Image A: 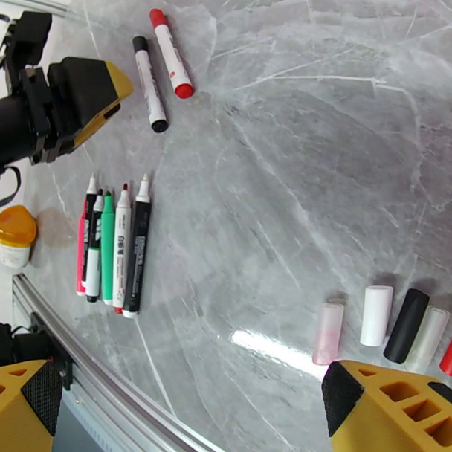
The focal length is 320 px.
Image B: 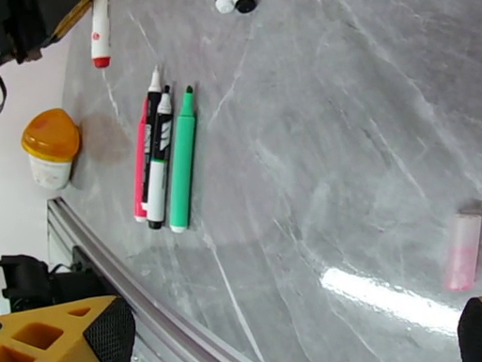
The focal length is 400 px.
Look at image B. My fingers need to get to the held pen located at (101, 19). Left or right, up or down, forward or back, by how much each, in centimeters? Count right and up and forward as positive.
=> -14.6, 3.6, 21.4
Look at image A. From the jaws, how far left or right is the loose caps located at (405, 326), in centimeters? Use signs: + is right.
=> 10.7
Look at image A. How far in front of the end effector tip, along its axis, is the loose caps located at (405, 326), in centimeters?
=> 3.0
